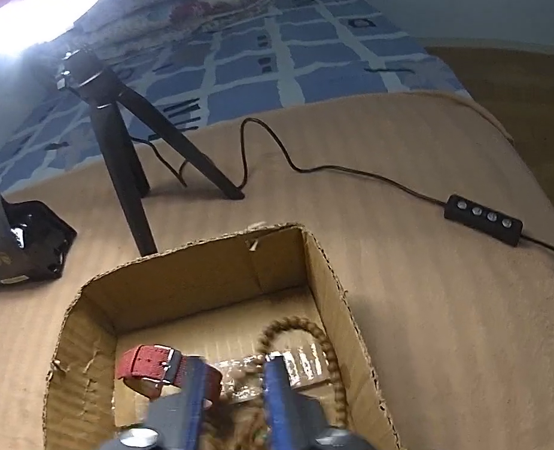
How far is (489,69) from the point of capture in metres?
1.213

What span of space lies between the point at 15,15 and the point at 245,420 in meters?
0.322

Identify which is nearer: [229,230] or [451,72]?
[229,230]

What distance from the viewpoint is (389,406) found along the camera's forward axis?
0.195 metres

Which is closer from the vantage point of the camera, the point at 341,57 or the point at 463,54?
the point at 341,57

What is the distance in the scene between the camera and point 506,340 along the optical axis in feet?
0.675

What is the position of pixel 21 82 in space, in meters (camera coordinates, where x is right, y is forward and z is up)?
(-0.736, 0.845, 0.456)

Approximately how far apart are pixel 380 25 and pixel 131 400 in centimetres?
85.3

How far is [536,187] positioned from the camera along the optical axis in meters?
0.305

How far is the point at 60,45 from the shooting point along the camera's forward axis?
0.846 m

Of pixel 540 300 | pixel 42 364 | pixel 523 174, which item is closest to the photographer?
pixel 540 300

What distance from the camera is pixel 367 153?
36.9cm

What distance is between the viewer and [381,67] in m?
0.544

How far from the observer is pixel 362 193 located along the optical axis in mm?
329

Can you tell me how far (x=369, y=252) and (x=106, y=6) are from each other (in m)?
0.981

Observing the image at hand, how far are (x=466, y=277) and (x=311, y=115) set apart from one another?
28.0 cm

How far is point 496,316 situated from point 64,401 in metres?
0.291

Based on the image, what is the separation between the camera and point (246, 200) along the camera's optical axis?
13.98 inches

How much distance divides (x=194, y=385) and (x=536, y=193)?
357mm

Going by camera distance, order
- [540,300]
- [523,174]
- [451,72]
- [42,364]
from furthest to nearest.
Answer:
1. [451,72]
2. [523,174]
3. [42,364]
4. [540,300]

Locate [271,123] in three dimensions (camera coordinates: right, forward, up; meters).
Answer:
(-0.005, 0.445, 0.126)

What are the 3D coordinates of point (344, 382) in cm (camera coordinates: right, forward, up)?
(4.1, 19.7, -8.9)

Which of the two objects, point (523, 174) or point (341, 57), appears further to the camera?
point (341, 57)
